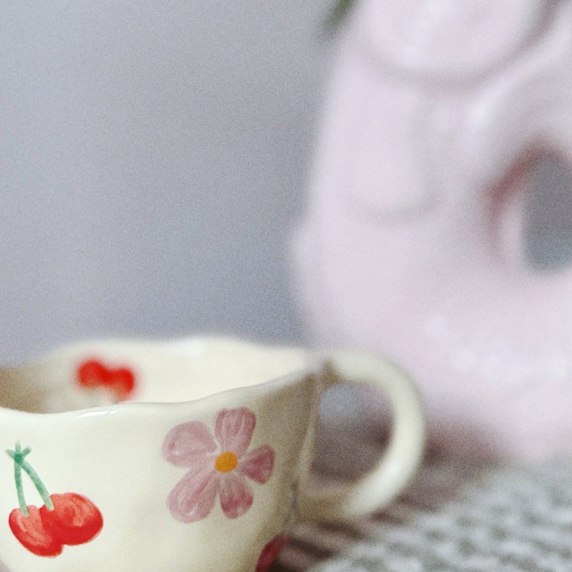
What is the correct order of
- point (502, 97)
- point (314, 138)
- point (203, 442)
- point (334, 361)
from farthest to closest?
point (314, 138), point (502, 97), point (334, 361), point (203, 442)

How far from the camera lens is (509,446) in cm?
49

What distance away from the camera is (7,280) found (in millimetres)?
504

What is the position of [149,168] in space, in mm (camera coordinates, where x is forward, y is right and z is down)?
(559, -92, -79)

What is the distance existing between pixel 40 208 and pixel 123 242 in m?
0.06

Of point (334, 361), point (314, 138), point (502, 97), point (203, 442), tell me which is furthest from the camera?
point (314, 138)

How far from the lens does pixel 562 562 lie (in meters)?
0.35

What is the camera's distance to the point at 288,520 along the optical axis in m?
0.33

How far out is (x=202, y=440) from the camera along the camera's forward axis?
288mm

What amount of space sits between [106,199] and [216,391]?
20 cm

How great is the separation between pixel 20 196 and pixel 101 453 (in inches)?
10.6

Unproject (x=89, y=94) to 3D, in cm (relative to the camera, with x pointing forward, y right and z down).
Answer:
(52, -12, -12)

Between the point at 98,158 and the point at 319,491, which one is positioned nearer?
the point at 319,491

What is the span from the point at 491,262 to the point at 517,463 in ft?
0.39

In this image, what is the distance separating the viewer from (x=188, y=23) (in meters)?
0.57

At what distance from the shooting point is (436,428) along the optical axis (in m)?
0.49

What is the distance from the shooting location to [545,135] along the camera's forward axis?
49cm

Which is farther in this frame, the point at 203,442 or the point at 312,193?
the point at 312,193

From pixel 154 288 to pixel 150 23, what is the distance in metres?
0.18

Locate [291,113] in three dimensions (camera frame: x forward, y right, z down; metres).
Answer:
(0.64, 0.00, -0.13)

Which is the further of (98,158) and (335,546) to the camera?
(98,158)

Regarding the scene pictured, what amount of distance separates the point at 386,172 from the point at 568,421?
0.57ft

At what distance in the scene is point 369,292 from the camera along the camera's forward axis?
19.8 inches
